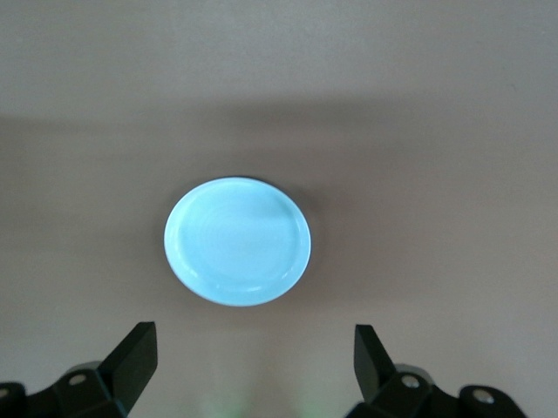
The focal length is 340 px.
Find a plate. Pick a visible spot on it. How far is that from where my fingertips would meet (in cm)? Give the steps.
Where the fingertips would meet: at (259, 333), depth ≈ 16.4 cm
Plate: at (237, 234), depth ≈ 43.9 cm
Forward = object depth - fingertip depth = 43.9 - 16.4 = 27.5 cm
Right of the fingertips ≈ -4.6 cm
Down from the fingertips ≈ -2.8 cm
Distance = √(forward² + right² + down²) = √(27.5² + (-4.6)² + (-2.8)²) = 28.0 cm
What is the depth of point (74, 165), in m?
0.402
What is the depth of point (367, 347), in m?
0.126
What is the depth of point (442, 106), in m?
0.377
